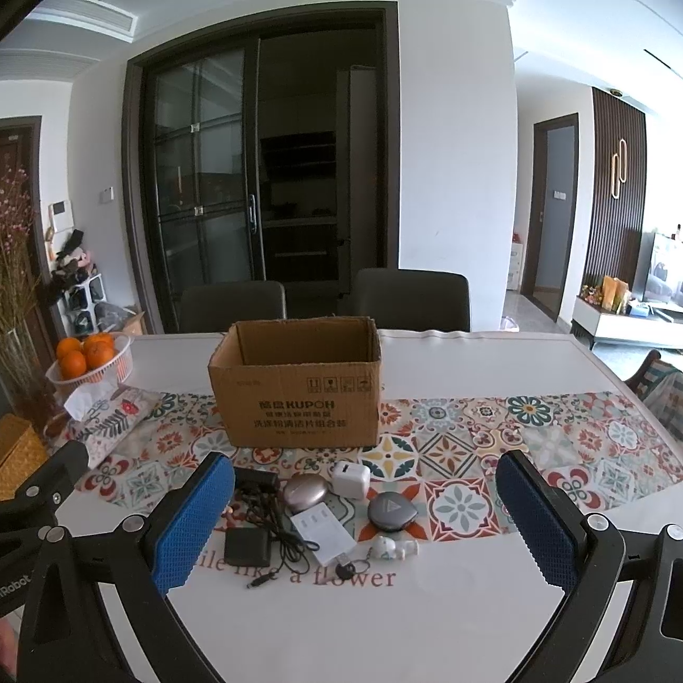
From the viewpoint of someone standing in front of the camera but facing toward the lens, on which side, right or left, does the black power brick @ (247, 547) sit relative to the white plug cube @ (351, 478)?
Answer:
right
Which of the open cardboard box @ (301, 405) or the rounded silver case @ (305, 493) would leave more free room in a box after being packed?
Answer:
the rounded silver case
